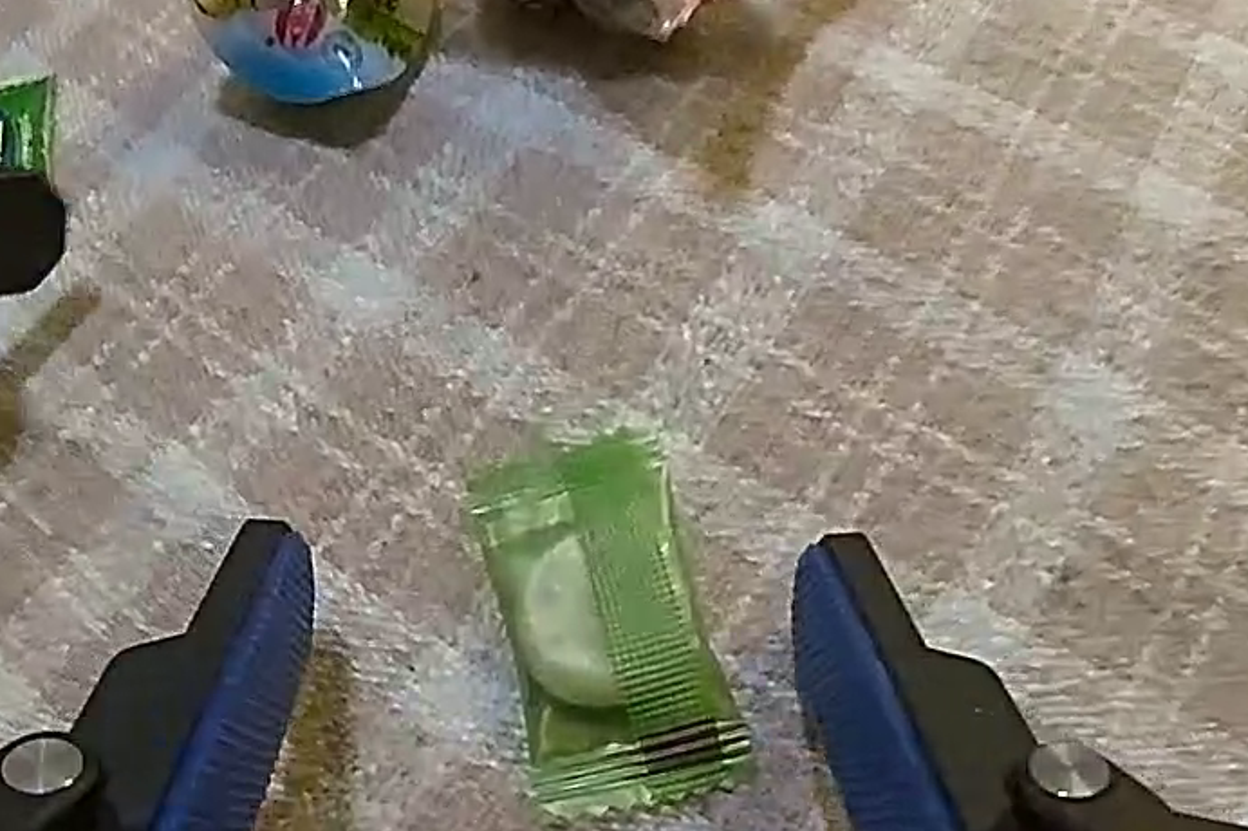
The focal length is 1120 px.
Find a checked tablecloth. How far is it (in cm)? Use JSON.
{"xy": [1164, 308], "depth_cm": 14.2}
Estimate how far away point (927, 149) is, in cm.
16.4
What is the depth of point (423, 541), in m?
0.139
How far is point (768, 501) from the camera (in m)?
0.136
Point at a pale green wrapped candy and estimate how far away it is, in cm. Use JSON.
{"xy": [604, 624], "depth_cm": 12.5}
